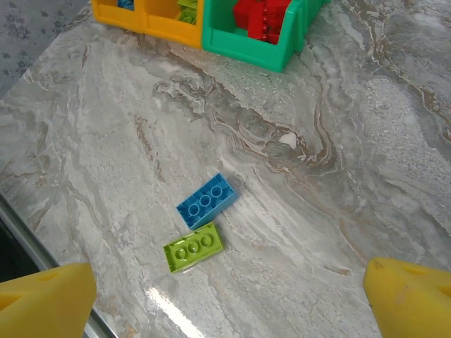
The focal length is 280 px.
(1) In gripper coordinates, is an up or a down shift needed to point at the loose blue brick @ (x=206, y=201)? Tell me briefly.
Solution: Go down.
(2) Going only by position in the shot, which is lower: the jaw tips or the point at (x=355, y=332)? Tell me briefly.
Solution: The point at (x=355, y=332) is lower in the shot.
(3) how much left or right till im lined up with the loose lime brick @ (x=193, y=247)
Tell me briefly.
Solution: Estimate: 1.4 inches left.
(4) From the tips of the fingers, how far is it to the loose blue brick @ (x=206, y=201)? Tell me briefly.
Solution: roughly 8.6 inches
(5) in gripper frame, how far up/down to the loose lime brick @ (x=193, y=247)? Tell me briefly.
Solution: Shift 5.3 inches down.
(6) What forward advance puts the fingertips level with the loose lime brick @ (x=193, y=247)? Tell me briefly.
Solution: 6.6 inches or so.
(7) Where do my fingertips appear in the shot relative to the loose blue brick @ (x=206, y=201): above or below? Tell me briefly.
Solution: The fingertips appear below the loose blue brick @ (x=206, y=201) in the shot.
